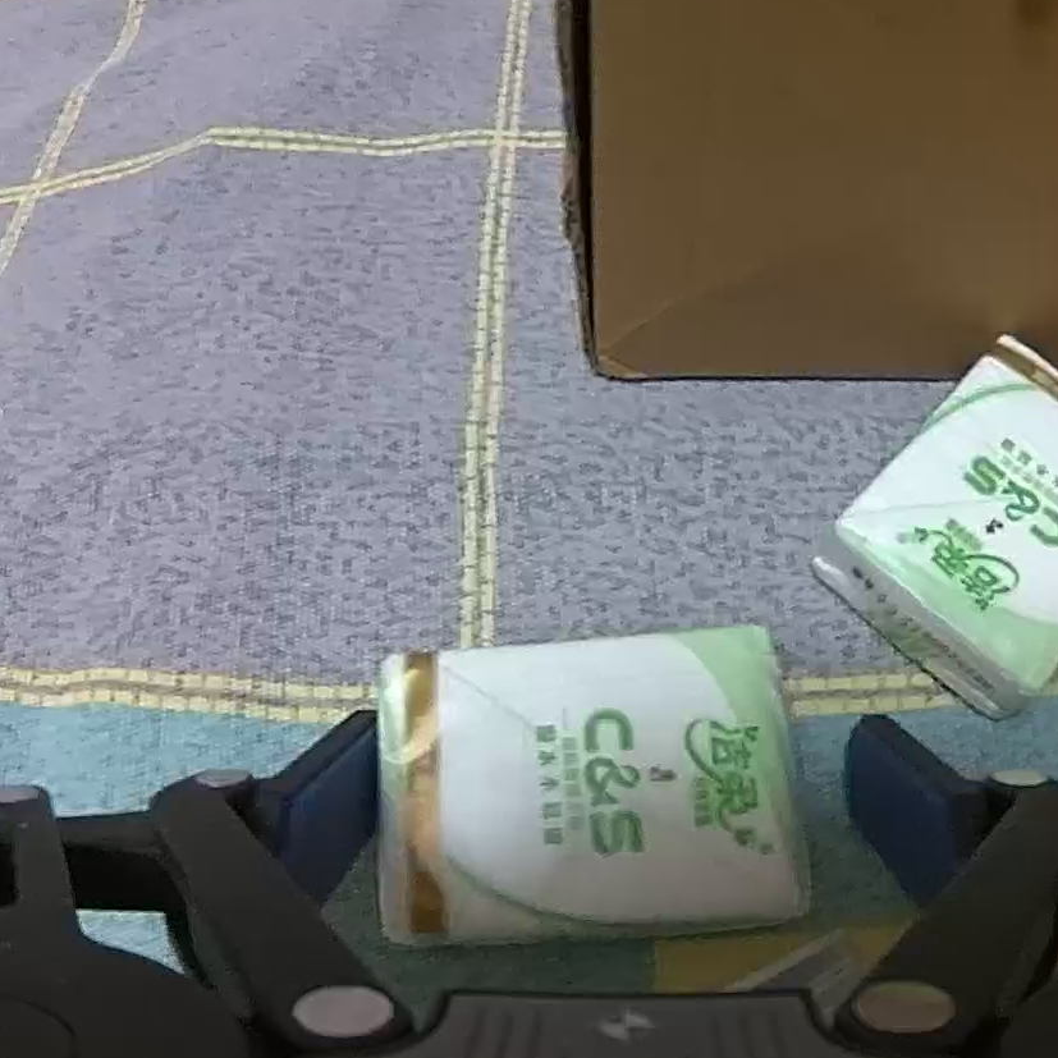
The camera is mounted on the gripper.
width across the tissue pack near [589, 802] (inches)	2.4
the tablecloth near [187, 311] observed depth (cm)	20.5
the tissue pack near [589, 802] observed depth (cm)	13.5
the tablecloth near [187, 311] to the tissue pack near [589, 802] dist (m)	0.150
